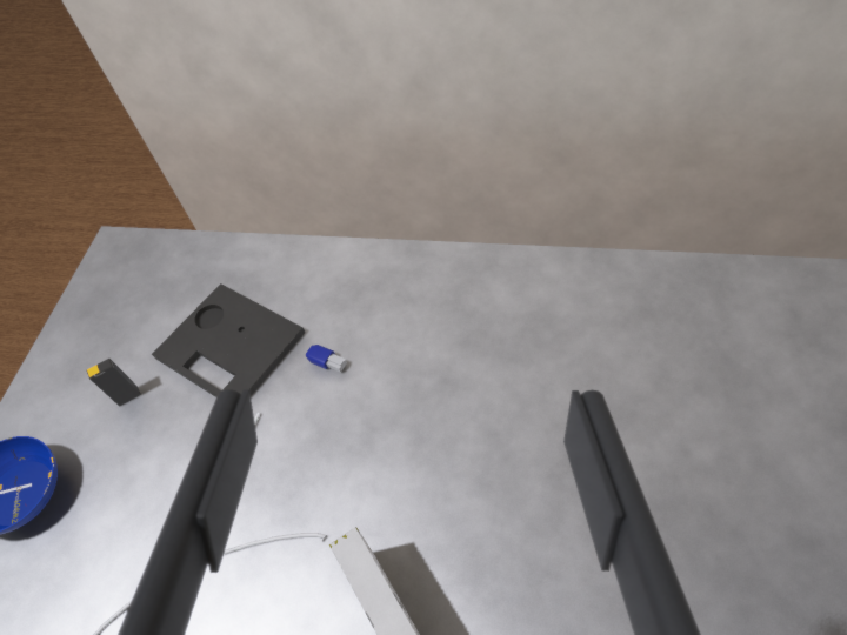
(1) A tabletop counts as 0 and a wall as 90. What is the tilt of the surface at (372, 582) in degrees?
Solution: 0°
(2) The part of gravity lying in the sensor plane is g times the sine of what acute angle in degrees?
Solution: 35°
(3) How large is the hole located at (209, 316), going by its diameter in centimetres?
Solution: 3.0 centimetres
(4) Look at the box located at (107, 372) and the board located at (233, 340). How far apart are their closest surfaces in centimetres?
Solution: 3.1 centimetres
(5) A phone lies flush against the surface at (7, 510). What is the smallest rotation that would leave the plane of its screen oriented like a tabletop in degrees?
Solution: 0°
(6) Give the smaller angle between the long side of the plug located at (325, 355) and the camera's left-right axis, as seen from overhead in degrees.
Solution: 28°
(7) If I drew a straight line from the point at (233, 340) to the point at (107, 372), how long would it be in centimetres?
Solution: 11.5 centimetres
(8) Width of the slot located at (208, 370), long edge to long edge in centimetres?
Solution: 2.0 centimetres
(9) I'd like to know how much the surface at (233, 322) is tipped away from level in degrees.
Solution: 1°
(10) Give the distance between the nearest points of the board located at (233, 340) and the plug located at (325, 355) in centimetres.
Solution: 2.2 centimetres
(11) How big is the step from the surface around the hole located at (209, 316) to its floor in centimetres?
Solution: 0.7 centimetres
